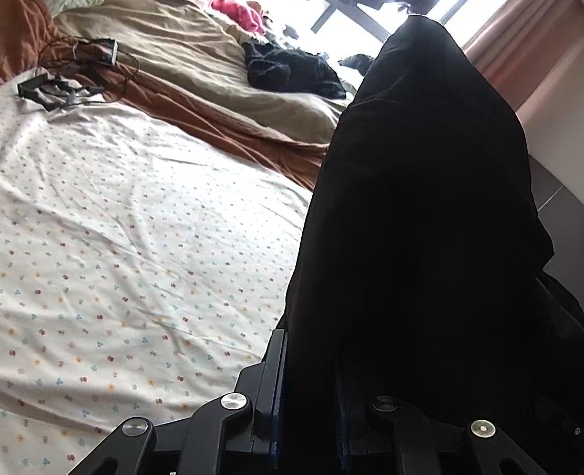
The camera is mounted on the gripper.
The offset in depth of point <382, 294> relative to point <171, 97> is -25.5 in.
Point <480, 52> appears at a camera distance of 51.6 in.
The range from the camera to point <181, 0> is 41.6 in.
